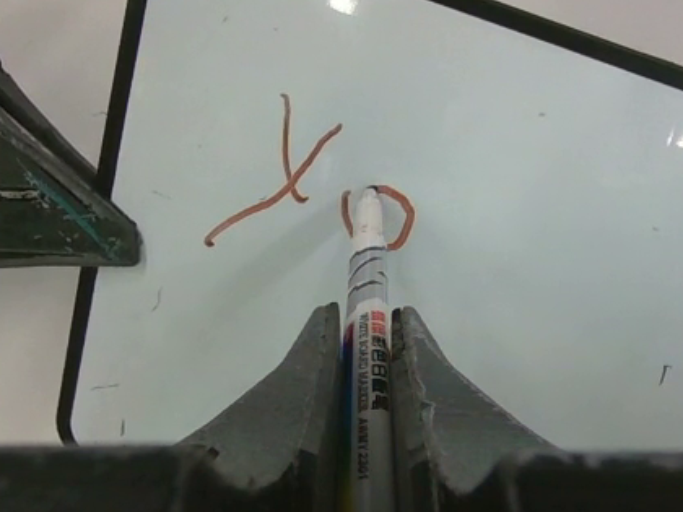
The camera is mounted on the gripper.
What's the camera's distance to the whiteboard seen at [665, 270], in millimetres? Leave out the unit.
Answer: 187
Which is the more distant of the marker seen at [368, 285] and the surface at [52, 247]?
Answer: surface at [52, 247]
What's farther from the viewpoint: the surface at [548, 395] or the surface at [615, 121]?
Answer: surface at [548, 395]
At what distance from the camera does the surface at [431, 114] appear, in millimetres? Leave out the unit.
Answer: 194
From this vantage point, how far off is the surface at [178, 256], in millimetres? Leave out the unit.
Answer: 241
